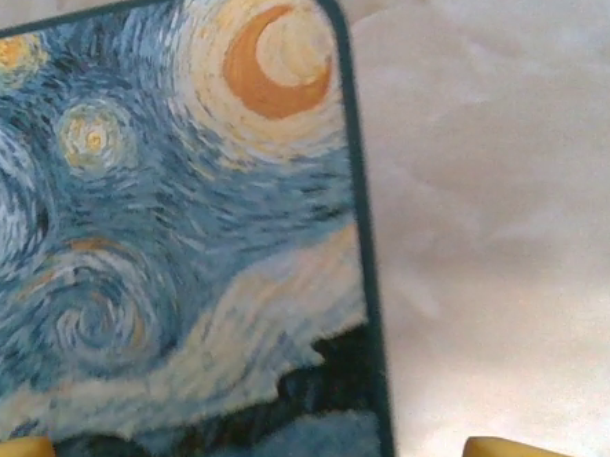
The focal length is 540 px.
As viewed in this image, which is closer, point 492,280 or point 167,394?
point 167,394

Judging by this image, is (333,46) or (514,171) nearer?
(333,46)

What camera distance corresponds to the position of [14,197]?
0.102 meters

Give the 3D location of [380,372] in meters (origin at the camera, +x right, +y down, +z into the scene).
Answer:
(0.013, 0.024, 0.092)

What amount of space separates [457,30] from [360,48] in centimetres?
2.9

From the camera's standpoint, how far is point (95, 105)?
0.332 ft

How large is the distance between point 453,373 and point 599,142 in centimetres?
7.7

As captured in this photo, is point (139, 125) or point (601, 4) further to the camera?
point (601, 4)

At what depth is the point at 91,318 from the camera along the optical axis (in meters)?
0.099

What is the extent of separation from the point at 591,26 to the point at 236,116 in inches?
4.72

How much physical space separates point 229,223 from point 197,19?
0.124 feet

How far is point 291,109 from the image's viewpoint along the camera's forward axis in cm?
9.6

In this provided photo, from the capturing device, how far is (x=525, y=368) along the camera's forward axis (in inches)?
6.29

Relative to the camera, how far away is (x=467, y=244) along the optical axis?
16.4 cm

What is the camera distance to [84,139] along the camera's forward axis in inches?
3.98

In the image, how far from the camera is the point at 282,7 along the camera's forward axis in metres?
0.097

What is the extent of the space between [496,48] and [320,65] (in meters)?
0.092

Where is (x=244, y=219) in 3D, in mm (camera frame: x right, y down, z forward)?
(-11, -2, 96)

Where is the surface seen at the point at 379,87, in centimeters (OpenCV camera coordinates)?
(2.2, -4.3, 17.0)

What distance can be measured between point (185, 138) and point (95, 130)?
0.060 ft

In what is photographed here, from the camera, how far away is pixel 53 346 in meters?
0.100
